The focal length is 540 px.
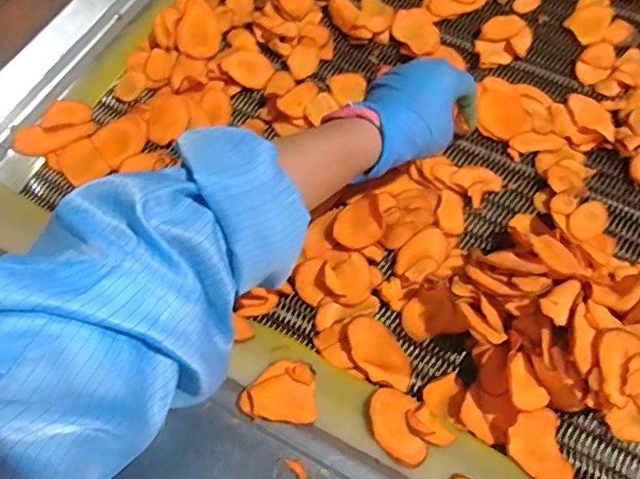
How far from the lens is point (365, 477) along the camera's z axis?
0.353m

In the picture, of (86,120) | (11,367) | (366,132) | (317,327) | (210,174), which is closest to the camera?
(11,367)

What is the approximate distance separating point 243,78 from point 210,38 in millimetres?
69

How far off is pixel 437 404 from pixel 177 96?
38.7 centimetres

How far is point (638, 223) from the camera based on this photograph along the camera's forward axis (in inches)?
18.75

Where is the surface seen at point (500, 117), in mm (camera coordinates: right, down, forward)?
(174, -116, 520)

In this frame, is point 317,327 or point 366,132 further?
point 317,327

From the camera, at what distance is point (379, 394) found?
40.0 cm

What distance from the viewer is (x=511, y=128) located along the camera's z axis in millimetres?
517

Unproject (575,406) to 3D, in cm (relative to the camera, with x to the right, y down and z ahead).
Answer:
(19.5, 12.8, 39.7)

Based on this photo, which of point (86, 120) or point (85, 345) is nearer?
point (85, 345)

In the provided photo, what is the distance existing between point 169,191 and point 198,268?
0.048 metres

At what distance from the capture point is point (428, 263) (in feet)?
1.498

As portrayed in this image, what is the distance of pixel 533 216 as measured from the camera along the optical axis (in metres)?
0.485

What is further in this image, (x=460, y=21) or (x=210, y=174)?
(x=460, y=21)

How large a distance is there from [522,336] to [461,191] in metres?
0.148

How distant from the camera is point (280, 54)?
576mm

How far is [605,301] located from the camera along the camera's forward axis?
0.388 meters

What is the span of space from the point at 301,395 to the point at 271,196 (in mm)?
152

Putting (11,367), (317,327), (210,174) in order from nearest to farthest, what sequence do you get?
(11,367) → (210,174) → (317,327)

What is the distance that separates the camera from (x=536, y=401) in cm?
38.9

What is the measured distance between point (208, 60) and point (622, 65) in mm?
421

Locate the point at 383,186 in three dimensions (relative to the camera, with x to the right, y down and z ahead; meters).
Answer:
(0.059, -0.048, 0.497)
